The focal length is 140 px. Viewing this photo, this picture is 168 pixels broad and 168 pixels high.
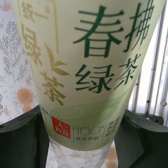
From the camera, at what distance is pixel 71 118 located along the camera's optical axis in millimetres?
71

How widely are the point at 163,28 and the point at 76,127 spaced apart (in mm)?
295

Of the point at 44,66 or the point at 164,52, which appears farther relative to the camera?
the point at 164,52

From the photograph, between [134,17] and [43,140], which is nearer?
[134,17]

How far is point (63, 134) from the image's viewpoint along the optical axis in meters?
0.08

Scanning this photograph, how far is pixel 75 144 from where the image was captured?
3.48 inches

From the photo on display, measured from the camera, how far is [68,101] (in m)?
0.06

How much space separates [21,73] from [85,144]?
0.31m

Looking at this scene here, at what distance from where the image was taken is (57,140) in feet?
0.31

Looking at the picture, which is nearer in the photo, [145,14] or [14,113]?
[145,14]

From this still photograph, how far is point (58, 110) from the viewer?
7.0 centimetres

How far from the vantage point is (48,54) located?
5.1cm

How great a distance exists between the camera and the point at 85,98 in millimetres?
62

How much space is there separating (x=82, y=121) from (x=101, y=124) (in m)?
0.01

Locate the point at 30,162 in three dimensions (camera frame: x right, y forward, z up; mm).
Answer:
(-34, 84, -49)

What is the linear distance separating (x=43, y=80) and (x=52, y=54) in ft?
0.05

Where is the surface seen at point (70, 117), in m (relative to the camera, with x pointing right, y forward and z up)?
(-0.007, 0.070, -0.017)

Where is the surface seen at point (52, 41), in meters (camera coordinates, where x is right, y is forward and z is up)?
(-0.011, 0.047, 0.015)

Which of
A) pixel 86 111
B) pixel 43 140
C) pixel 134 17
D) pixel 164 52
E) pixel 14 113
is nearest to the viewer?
pixel 134 17

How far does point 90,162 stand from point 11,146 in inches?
2.86

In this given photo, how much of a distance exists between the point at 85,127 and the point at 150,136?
3.2 centimetres

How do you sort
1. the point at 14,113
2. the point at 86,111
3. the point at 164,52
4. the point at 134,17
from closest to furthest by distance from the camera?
the point at 134,17
the point at 86,111
the point at 164,52
the point at 14,113

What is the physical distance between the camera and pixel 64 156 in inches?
4.27
